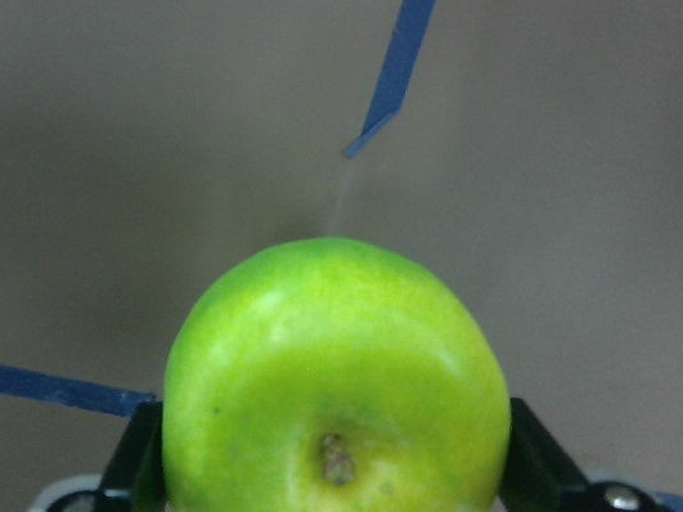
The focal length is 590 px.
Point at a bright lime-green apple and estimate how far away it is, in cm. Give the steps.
Location: (335, 384)
Edge pixels: (166, 374), (502, 374)
Span in the image = 502 − 166 = 336 px
Actual span ≈ 8.1 cm
Depth = focal length × actual span ÷ span in the image = 590 × 8.1 ÷ 336 = 14.2 cm
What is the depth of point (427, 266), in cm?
19.9
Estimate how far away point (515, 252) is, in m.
0.200
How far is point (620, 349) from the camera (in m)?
0.212
